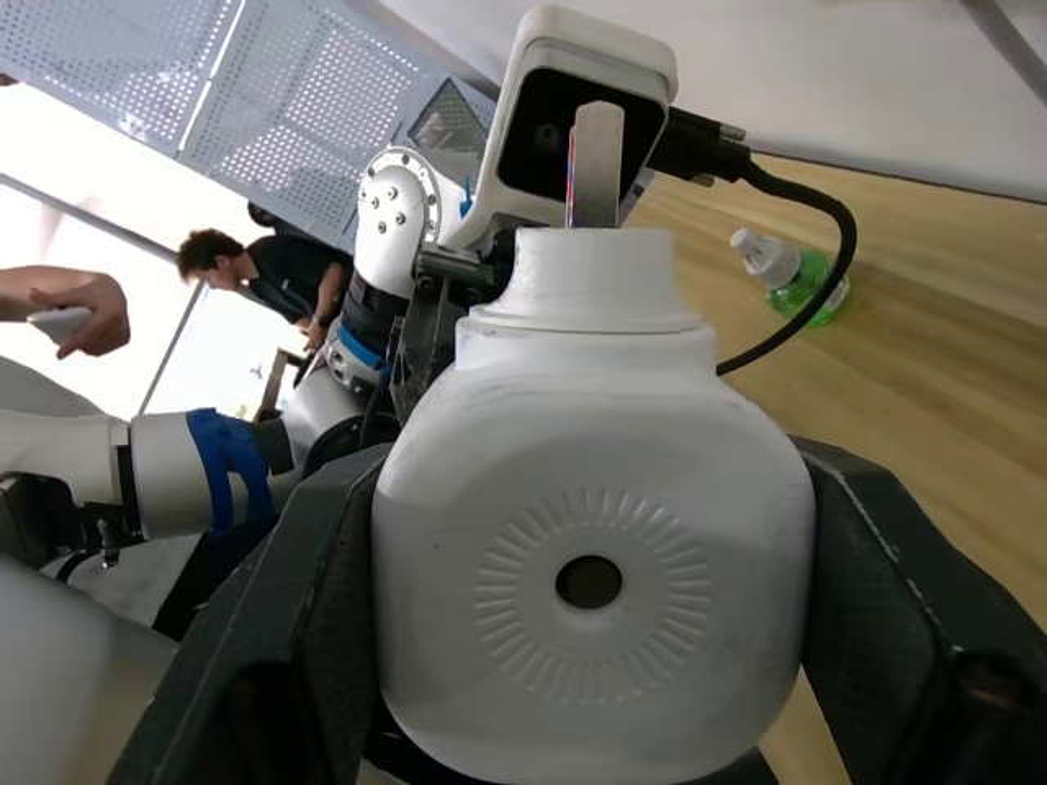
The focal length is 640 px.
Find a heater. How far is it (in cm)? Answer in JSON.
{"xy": [589, 556], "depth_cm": 8.0}
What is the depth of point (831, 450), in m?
0.088
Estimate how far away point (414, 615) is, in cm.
7.9
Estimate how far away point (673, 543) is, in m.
0.078
